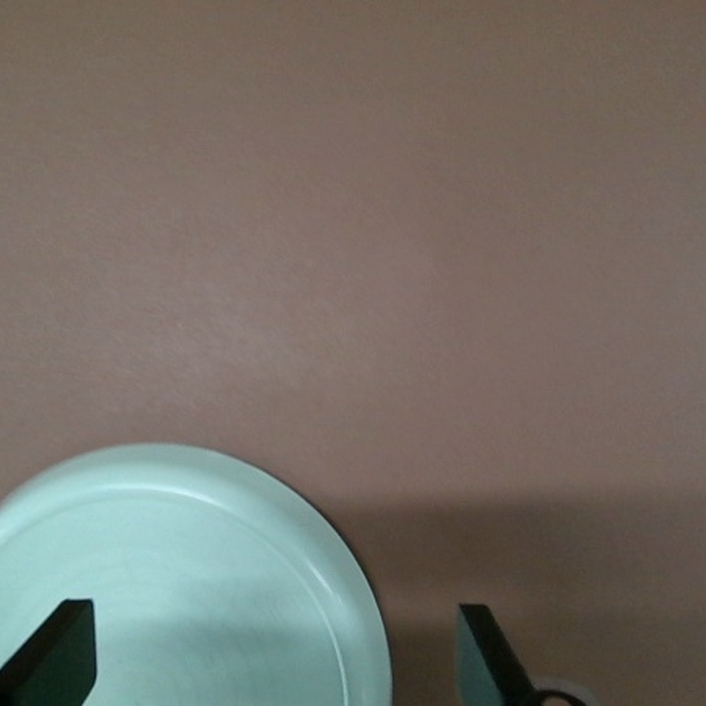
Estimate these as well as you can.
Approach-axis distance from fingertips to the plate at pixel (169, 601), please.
0.05 meters
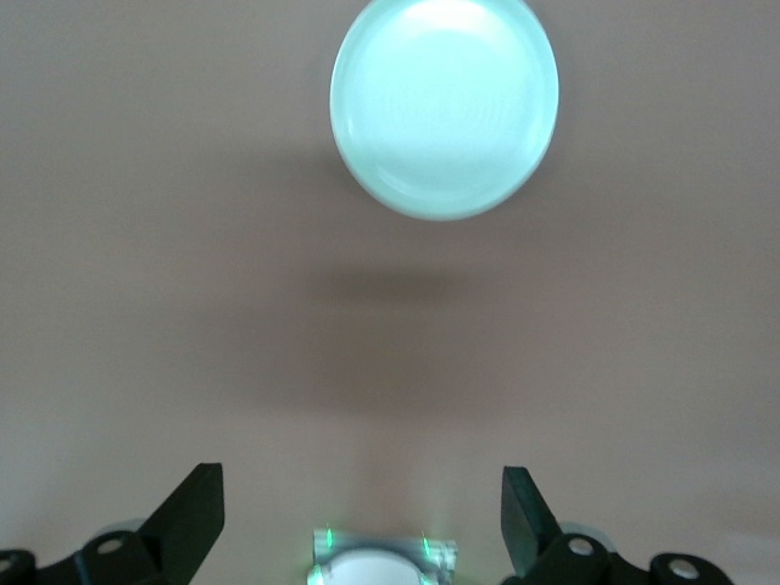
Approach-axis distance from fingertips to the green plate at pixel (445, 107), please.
0.25 meters
